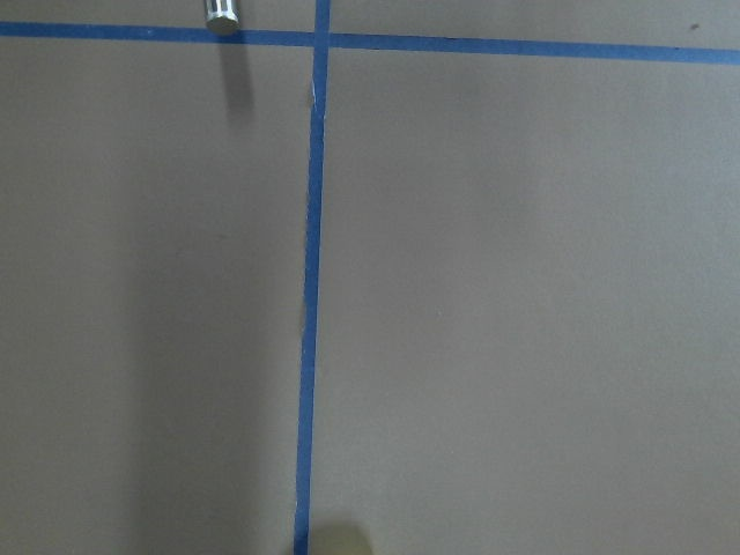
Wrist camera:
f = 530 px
- Tell me the distance between the surface at [501, 523] and the surface at [110, 160]. Use inches. Just the number.
= 14.5
- So how far away from us is the surface at [501, 523] in this picture, in inches? Just the number.
= 14.6
- Can you tell how far the surface at [110, 160] is from the camera, in inches? Just the number.
= 14.4
- distance camera the surface at [217, 56]
Use inches. Just the number.
= 14.5
- The surface at [556, 293] — depth, in inches? Just the number.
= 14.6
- what depth is the surface at [182, 393] at
Use inches. Just the number.
= 14.5
- So how far away from us is the surface at [553, 95] in this picture, in inches? Just the number.
= 14.6
